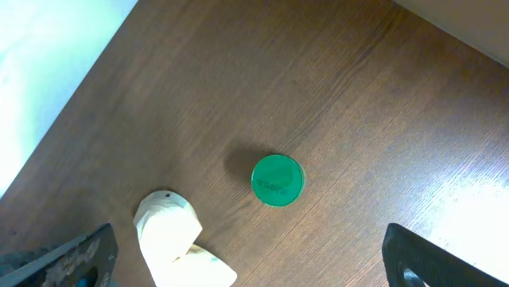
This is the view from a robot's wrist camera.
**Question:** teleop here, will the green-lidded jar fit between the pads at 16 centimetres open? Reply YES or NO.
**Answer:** YES

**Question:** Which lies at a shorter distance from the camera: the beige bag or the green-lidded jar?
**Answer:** green-lidded jar

